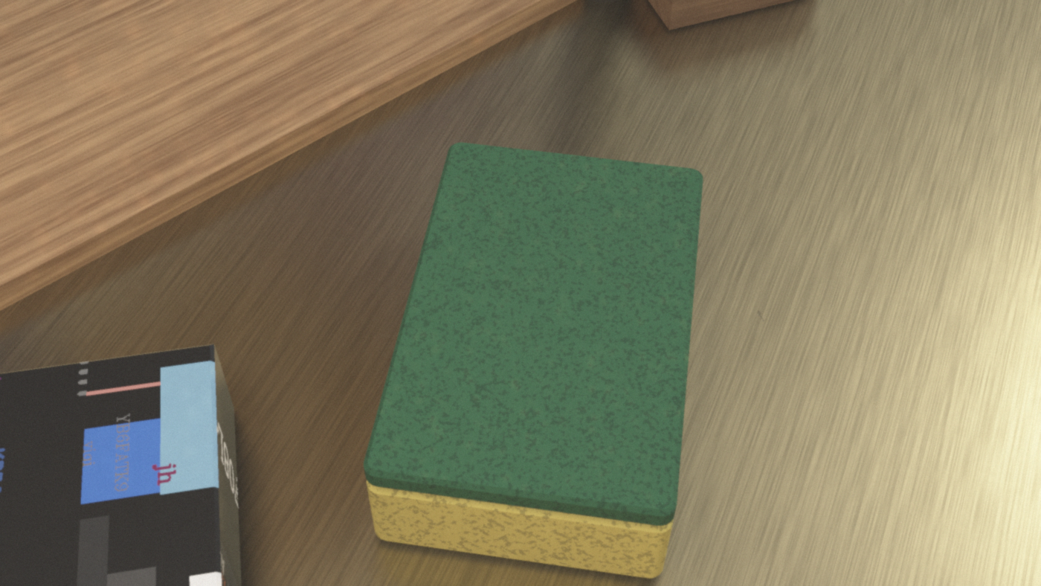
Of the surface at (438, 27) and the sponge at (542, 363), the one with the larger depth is the surface at (438, 27).
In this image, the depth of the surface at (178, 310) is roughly 12 in.
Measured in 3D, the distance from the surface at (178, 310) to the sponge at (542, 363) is 4 in.
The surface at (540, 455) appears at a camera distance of 10 in.
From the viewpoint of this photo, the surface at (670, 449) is 10 in away.
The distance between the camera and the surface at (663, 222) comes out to 12 in.
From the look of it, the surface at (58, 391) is 11 in from the camera.
